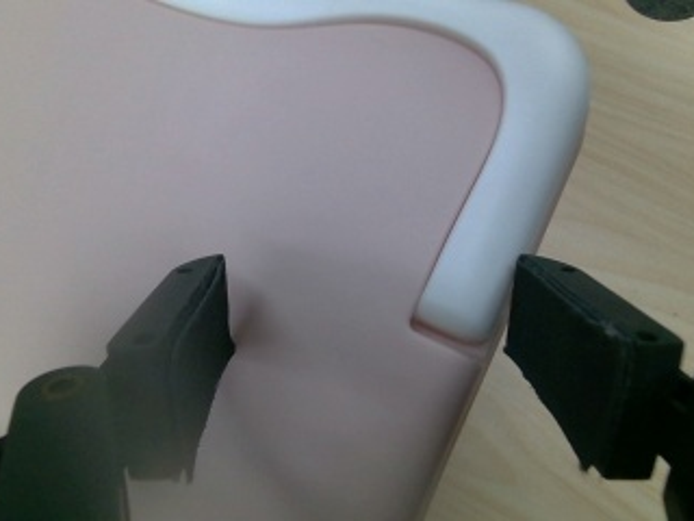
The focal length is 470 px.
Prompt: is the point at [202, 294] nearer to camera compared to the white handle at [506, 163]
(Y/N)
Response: Y

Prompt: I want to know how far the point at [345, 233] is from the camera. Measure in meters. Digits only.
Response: 0.117

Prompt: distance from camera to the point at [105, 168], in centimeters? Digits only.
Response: 15.1

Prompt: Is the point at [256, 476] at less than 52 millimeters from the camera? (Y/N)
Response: N

